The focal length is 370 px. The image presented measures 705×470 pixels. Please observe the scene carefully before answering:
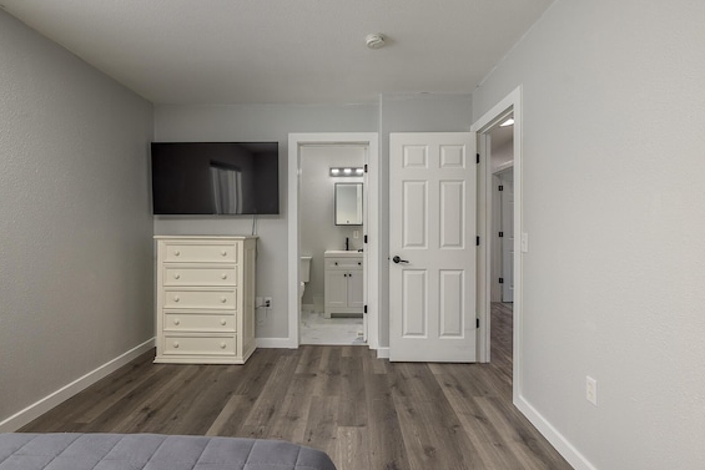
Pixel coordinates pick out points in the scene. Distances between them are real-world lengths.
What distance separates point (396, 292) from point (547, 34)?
2.11 m

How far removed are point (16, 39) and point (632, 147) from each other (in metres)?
3.20

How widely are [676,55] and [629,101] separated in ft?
0.75

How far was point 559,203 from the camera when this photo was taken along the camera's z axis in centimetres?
198

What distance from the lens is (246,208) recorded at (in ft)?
11.6

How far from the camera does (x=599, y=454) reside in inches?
64.8

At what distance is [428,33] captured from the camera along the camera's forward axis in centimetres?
233

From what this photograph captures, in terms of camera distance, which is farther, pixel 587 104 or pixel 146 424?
pixel 146 424

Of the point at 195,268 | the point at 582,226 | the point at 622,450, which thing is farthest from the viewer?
the point at 195,268

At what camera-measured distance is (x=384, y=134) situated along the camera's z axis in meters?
3.37

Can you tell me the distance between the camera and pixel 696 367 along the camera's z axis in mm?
1185

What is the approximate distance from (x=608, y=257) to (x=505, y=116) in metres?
1.47

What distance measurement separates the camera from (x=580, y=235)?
5.91ft

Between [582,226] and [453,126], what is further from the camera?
[453,126]

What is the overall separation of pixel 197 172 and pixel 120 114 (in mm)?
766

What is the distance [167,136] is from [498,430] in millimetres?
3704

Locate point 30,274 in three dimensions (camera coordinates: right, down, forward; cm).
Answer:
(-194, 24, 220)

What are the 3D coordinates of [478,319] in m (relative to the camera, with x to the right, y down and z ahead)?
(1.10, 0.74, 3.28)

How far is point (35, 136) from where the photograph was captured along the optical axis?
2.25m

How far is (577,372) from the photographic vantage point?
1824 mm

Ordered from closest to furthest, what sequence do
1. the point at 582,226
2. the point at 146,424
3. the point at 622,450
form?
the point at 622,450, the point at 582,226, the point at 146,424

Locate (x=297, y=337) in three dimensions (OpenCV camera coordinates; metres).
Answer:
(-0.55, 1.02, 3.67)

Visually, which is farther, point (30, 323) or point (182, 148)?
point (182, 148)
